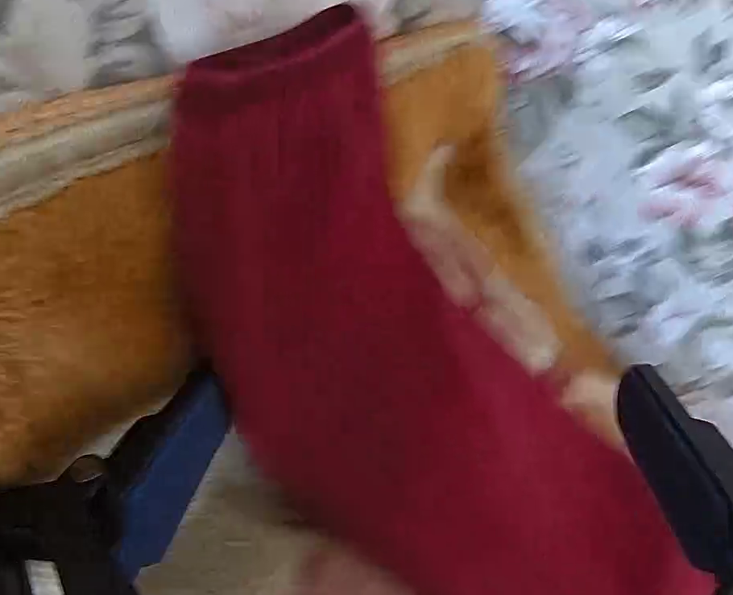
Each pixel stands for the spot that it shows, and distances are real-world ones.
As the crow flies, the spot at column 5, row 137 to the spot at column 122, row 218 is 3 cm.
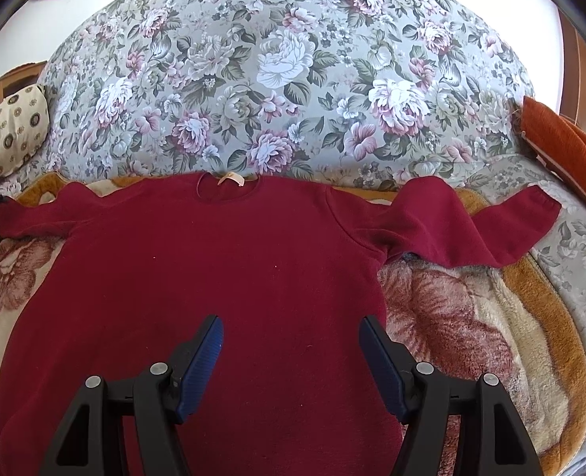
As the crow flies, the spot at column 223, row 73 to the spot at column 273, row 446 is 51 cm.
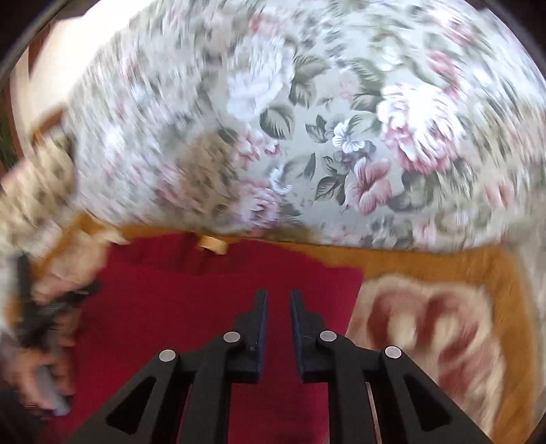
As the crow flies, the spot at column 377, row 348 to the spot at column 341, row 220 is 15 cm.
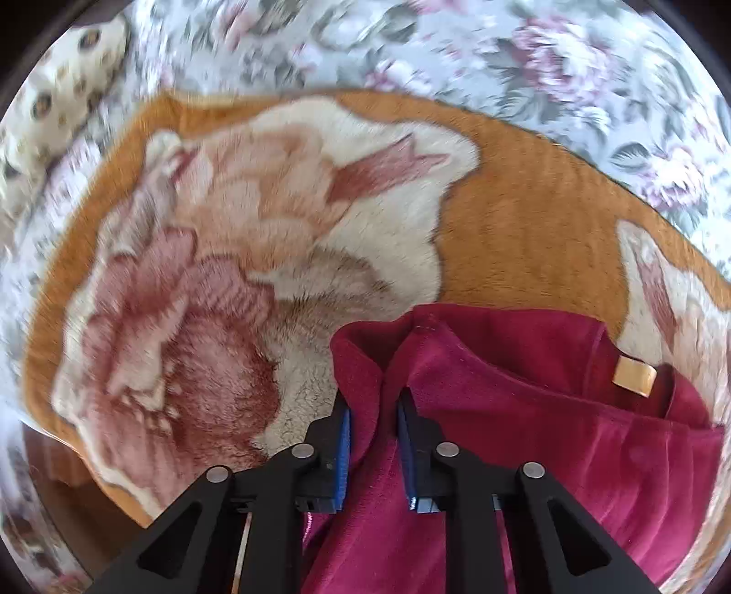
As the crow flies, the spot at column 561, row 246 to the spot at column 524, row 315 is 7 cm.
